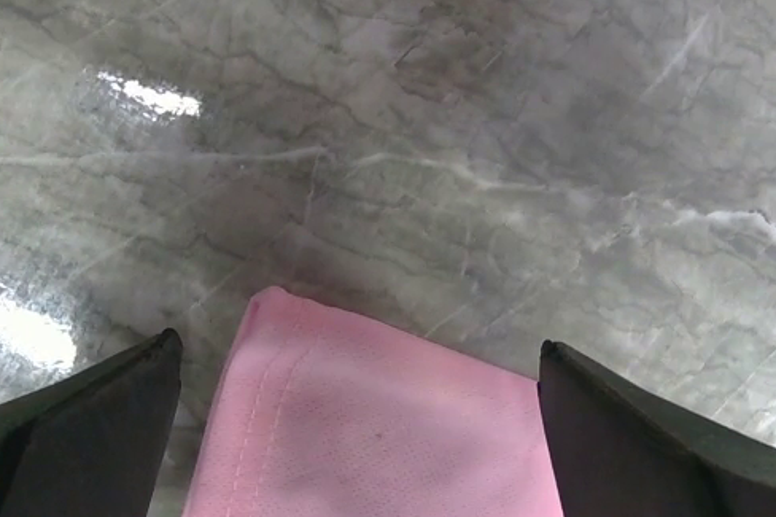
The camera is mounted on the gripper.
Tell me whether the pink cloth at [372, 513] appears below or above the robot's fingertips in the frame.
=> Below.
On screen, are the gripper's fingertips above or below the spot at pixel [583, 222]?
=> Below.
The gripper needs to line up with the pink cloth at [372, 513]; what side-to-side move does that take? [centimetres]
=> Right 0.4 cm.
